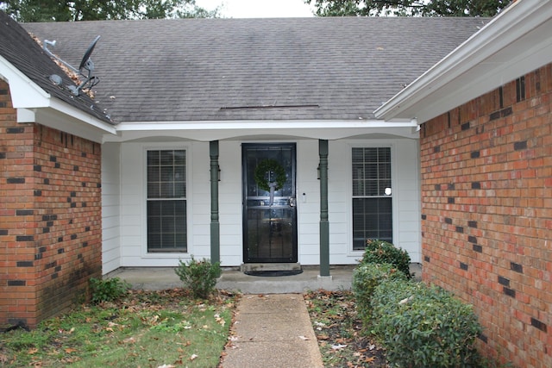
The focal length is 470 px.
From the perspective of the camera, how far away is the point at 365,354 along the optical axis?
470cm

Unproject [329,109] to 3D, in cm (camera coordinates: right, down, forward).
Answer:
(85, -119, 757)

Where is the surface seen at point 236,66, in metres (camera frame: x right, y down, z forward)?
(-0.77, -2.30, 9.27)

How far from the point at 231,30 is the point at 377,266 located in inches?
289

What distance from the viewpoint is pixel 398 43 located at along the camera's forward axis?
10.3 m

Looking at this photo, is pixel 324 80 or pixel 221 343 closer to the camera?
pixel 221 343

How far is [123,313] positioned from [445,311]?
4306mm

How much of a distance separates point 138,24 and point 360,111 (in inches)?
264

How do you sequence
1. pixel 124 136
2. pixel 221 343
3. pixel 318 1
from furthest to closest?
pixel 318 1, pixel 124 136, pixel 221 343

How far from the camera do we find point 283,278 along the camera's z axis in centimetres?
782

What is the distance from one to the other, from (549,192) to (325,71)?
633 centimetres

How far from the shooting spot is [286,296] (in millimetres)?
7383

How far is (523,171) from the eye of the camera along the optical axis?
3518mm

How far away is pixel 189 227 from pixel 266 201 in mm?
1521

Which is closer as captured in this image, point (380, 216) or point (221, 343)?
point (221, 343)

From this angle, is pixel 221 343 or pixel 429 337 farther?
pixel 221 343

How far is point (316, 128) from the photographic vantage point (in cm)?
745

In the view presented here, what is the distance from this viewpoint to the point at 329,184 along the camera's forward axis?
8.89 meters

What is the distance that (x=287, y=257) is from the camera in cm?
885

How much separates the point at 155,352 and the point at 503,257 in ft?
10.9

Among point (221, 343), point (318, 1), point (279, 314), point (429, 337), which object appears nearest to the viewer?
point (429, 337)

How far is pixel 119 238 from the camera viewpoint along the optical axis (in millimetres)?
8852

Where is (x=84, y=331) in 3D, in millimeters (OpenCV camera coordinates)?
(-2191, 1691, 5426)
